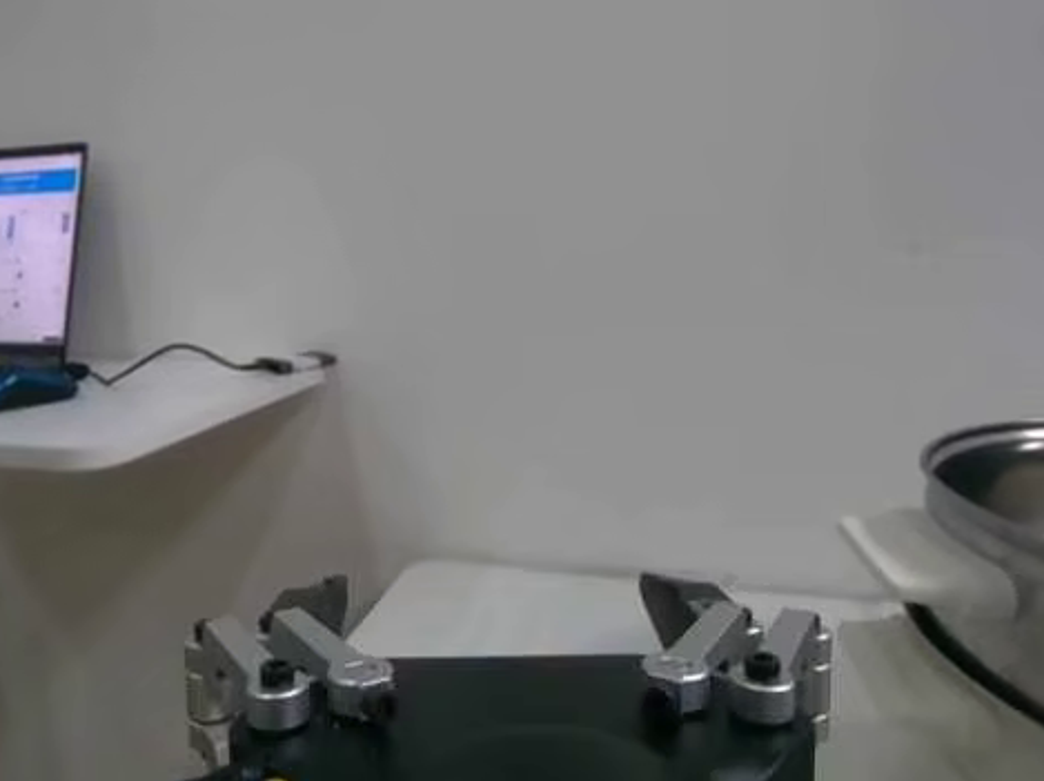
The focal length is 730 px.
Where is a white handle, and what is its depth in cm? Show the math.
Pixel: (920, 561)
Edges: (862, 518), (992, 616)
Apparent size = sqrt((992 - 862)^2 + (616 - 518)^2) = 163 px
Actual size ≈ 7.5 cm
Distance = focal length * actual size / apparent size = 730 * 7.5 / 163 = 33.6 cm
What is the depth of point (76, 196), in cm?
80.6
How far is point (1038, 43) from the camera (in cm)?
55.5
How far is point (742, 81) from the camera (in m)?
0.62
